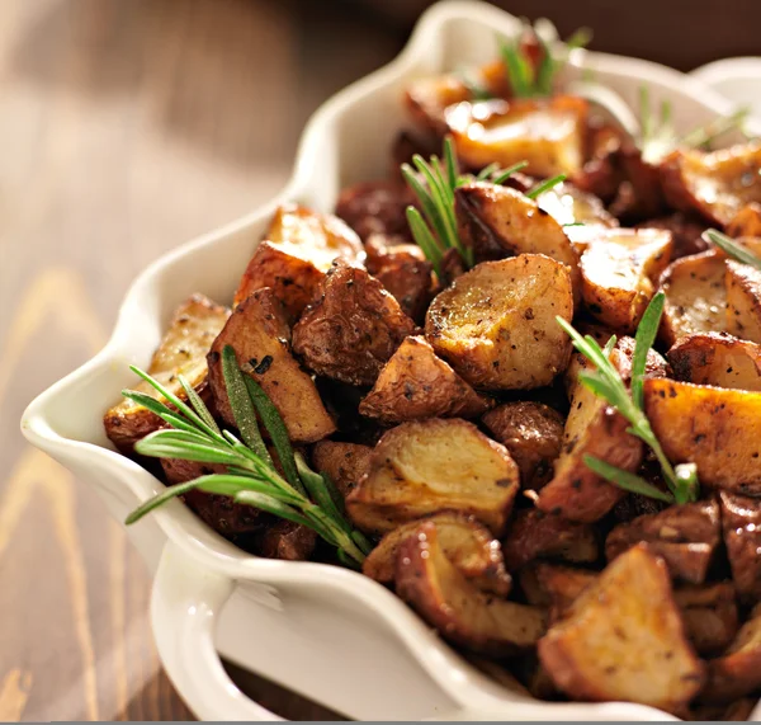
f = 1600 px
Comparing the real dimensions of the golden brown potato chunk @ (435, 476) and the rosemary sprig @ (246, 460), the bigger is the rosemary sprig.
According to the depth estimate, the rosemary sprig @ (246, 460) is 32 cm from the camera.
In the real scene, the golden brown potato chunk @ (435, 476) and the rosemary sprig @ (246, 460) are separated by 4 cm, point to point.
